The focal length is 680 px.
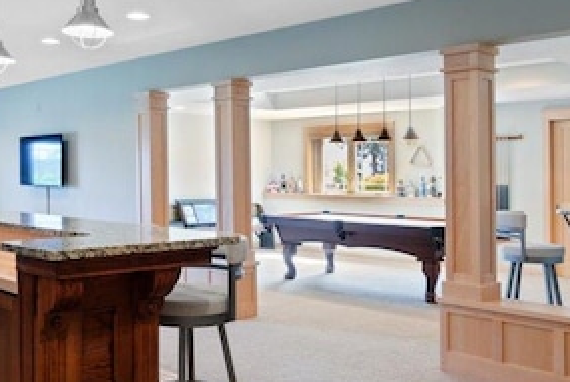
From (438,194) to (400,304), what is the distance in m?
3.44

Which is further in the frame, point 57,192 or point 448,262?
point 57,192

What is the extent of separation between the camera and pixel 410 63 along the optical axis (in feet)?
19.1

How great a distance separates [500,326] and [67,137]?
5.10 m

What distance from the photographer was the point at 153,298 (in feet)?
7.71

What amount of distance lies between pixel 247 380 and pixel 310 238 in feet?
12.2

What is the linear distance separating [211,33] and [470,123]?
2.26m

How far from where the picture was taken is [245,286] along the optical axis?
5.93 meters

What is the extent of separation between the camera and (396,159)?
34.3 feet

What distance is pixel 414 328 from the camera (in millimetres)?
5739

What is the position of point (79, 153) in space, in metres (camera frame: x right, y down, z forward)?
(-2.28, -0.41, 7.30)

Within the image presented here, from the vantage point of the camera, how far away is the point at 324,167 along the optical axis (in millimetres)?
11173

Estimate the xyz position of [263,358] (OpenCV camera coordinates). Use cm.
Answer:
(-16, 114, 464)

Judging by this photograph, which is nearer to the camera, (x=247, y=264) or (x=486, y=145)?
(x=486, y=145)

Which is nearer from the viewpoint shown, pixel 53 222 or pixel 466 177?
pixel 53 222

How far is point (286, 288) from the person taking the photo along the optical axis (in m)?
7.57

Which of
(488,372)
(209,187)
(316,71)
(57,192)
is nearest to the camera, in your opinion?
(488,372)

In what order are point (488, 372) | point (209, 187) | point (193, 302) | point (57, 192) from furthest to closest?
point (209, 187) → point (57, 192) → point (488, 372) → point (193, 302)

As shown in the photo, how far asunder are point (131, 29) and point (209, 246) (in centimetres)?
334

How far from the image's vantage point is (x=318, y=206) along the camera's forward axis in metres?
11.0

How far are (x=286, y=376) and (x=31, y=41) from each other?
351 cm

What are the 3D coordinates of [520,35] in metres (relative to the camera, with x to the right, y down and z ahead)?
(1.37, -0.92, 4.21)

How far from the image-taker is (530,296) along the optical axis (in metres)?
7.54
